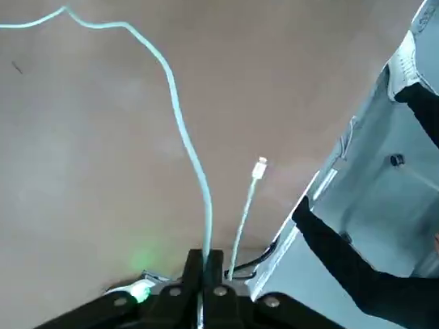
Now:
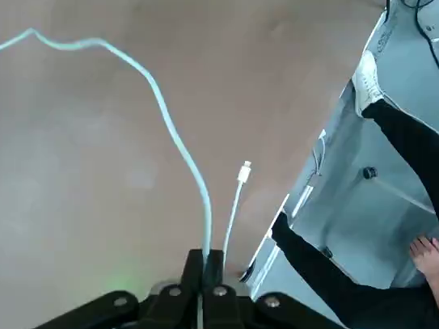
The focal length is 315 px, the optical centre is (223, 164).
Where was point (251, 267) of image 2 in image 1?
[274, 243]
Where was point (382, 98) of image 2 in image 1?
[418, 81]
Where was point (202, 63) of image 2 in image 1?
[238, 31]
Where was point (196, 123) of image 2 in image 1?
[228, 94]
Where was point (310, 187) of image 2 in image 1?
[334, 171]
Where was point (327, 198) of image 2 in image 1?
[351, 183]
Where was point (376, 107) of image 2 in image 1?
[411, 90]
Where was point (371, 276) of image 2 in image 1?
[391, 264]
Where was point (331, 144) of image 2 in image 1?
[359, 128]
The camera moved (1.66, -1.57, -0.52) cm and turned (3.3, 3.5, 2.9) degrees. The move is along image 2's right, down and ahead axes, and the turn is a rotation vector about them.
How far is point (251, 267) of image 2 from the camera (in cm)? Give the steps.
Same point in image 1: (274, 243)
Lens distortion: small
With the camera's turn undone = (274, 243) rotated by (-3.3, -3.5, -2.9) degrees = (259, 260)
Parallax in x = 259 − 251 = 8 px, too small to triangulate
Estimated depth ≈ 63.1 cm
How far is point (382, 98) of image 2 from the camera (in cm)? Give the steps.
Same point in image 1: (418, 81)
Lens distortion: small
With the camera's turn undone = (418, 81) rotated by (-3.3, -3.5, -2.9) degrees = (386, 94)
Parallax in x = 386 − 382 = 4 px, too small to triangulate
Estimated depth ≈ 126.1 cm
